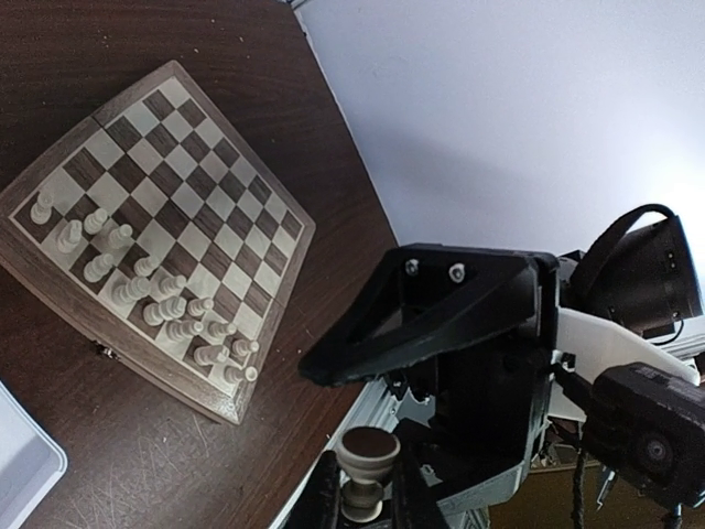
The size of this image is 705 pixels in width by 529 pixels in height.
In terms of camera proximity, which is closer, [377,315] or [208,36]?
[377,315]

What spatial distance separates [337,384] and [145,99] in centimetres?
36.0

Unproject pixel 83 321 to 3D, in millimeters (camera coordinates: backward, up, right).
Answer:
(-222, -34, -209)

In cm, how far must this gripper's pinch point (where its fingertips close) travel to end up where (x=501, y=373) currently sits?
7.2

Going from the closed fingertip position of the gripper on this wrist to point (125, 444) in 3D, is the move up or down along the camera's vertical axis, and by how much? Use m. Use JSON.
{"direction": "down", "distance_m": 0.087}

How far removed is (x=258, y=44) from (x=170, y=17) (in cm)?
17.7

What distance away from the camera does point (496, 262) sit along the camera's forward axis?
0.391ft

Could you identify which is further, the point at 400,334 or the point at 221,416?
the point at 221,416

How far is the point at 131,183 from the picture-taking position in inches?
10.99

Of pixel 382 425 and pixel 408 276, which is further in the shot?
pixel 382 425

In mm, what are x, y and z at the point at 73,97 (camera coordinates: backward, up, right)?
(-252, 171, -278)

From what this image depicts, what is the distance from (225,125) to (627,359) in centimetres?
43.8

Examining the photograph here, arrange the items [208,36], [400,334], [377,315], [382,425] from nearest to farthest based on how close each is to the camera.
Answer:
[400,334]
[377,315]
[208,36]
[382,425]

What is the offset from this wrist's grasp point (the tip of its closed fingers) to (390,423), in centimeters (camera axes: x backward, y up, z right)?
(-48.5, -19.1, 4.5)

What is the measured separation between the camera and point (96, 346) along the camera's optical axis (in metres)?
0.25

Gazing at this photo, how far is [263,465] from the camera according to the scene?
14.00 inches

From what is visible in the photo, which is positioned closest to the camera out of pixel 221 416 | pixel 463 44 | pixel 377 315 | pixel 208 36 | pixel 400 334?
pixel 400 334

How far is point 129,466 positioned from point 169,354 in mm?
105

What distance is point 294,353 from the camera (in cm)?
44.3

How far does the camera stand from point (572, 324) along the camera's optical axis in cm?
13.0

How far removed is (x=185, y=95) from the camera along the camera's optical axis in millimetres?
347

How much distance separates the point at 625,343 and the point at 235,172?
0.40 metres

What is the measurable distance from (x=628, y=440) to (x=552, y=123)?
0.67 meters

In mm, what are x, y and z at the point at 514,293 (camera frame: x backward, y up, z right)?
(-112, -6, 49)

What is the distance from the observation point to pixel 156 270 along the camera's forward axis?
288mm

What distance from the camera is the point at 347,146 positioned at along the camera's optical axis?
2.245 feet

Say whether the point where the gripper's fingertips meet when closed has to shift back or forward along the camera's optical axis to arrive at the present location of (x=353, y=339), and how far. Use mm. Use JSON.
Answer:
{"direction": "forward", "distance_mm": 18}
